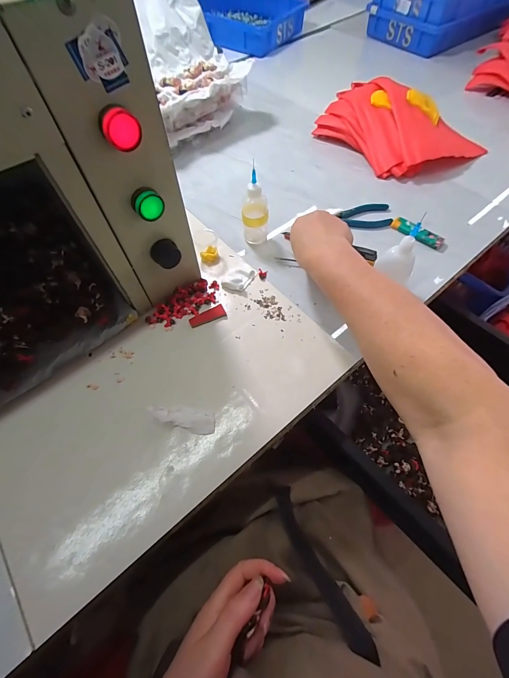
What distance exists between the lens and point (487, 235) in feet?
1.489

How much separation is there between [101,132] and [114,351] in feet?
0.774

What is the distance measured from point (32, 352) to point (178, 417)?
7.81 inches

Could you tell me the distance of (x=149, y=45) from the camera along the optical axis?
547 millimetres

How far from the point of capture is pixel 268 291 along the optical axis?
0.417 m

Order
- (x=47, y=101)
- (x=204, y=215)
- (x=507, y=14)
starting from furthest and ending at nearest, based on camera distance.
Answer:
(x=507, y=14) → (x=204, y=215) → (x=47, y=101)

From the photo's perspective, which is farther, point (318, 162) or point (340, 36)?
point (340, 36)

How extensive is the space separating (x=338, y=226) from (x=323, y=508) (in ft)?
1.282

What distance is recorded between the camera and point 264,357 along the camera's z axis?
0.368 m

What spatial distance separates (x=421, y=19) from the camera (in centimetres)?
72.1

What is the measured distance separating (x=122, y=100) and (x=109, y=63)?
0.073 feet

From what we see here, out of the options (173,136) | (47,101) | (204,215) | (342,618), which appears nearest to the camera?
(47,101)

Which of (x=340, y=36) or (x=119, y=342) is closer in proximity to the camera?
(x=119, y=342)

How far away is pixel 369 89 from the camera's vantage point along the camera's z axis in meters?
0.545

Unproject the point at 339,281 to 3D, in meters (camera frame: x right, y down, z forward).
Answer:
(0.083, -0.056, 0.287)

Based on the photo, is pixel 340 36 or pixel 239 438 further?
pixel 340 36

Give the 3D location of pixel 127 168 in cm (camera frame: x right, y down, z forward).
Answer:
(-11.4, -15.2, 26.3)

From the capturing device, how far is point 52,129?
212 mm

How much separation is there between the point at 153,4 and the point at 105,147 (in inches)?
21.35

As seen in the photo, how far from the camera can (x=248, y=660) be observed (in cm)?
26.4

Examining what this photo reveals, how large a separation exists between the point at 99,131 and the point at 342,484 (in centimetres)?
53.1

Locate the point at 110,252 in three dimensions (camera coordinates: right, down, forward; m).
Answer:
(-0.151, -0.092, 0.310)

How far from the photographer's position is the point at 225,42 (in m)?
0.778
